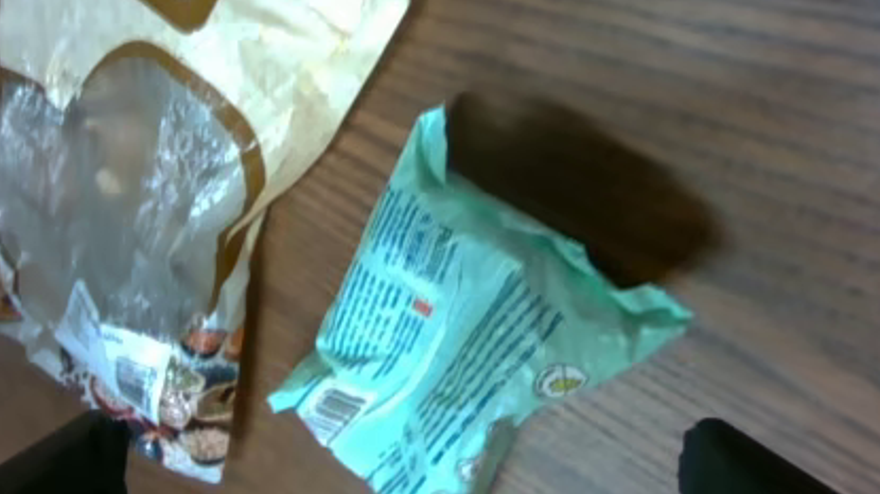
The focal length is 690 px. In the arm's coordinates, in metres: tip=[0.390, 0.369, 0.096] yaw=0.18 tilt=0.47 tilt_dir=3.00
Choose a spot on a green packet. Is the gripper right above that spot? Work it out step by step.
Green packet: at (478, 327)
Going straight down, the gripper lands at: (561, 273)
Gap right in the picture: about -0.020 m
Gap up in the picture: about -0.018 m
Picture right, in the arm's axes = (cos(yaw), sin(yaw)) = (cos(0.18), sin(0.18)) = (0.984, 0.179)
Picture up, in the arm's axes = (-sin(yaw), cos(yaw)) = (-0.179, 0.984)
Move = gap right * picture right + gap up * picture up = -0.020 * (0.984, 0.179) + (-0.018) * (-0.179, 0.984) = (-0.016, -0.021) m
Target = tip + move = (0.390, 0.369) + (-0.016, -0.021) = (0.374, 0.348) m
Length of the move = sqrt((-0.016)^2 + (-0.021)^2) = 0.026 m
Lined up (within 0.02 m)? 0.026 >= 0.02, so no
